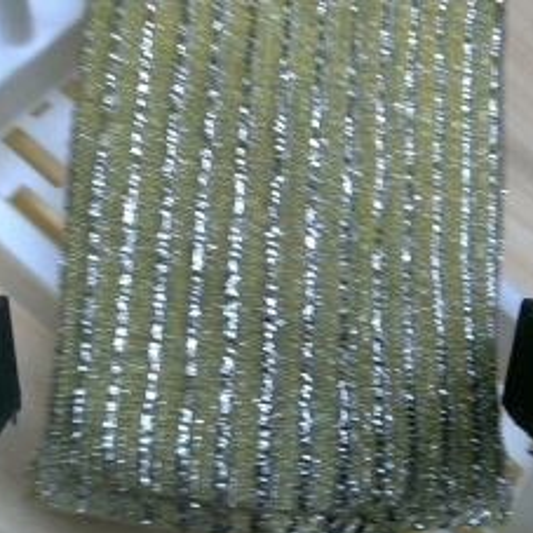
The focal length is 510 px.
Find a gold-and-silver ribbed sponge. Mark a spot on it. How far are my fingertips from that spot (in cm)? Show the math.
Where the fingertips would meet: pixel (253, 311), depth ~ 11.2 cm
Gold-and-silver ribbed sponge: pixel (273, 416), depth ~ 9.0 cm
Ahead = object depth - fingertip depth = 9.0 - 11.2 = -2.2 cm
Right of the fingertips ~ 0.2 cm
Down from the fingertips ~ 1.7 cm
Distance = sqrt(ahead**2 + right**2 + down**2) = sqrt((-2.2)**2 + 0.2**2 + 1.7**2) = 2.8 cm
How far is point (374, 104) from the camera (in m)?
0.104
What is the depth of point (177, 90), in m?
0.099
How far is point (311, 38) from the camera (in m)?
0.104
